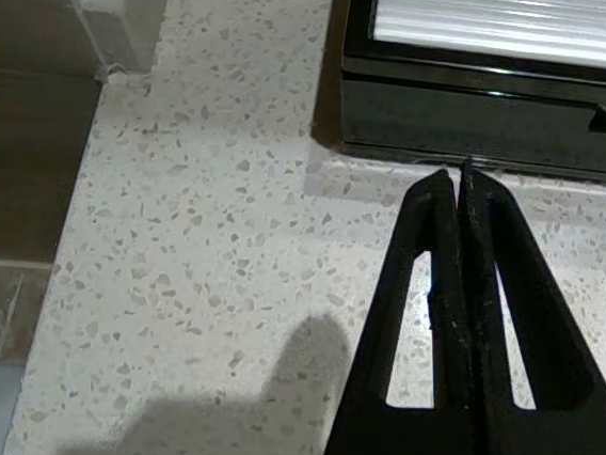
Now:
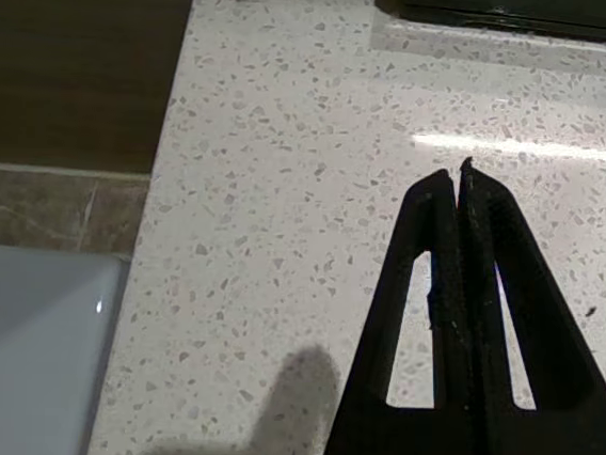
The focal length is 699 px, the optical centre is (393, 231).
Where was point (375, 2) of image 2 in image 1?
[311, 132]
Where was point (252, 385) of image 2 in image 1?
out of view
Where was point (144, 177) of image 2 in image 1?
hidden
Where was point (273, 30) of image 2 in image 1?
[186, 171]
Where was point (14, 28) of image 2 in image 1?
out of view
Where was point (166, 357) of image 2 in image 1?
out of view
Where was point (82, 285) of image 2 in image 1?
out of view
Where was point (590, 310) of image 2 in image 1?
out of view
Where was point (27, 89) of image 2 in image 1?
out of view
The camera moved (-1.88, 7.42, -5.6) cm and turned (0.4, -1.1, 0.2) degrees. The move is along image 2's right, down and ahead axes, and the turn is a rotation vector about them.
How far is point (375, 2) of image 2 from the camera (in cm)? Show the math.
Same point in image 1: (311, 132)
Lens distortion: small
With the camera's turn undone = (311, 132) rotated by (-0.4, 1.1, -0.2) degrees = (324, 137)
Disparity in y = 137 − 2 = 135 px
Pixels from centre = 137 − 231 = -94 px
Depth = (focal length × move down − pixels from centre × move ahead) ÷ disparity = (699 × 7.42 − (-94) × (-5.6)) ÷ 135 = (5186.58 − 526.4) ÷ 135 = 4660.18 ÷ 135 = 34.5 cm
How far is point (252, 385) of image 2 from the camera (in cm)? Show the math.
Same point in image 1: out of view, so can't triangulate
Depth by eye ≈ 26.8 cm
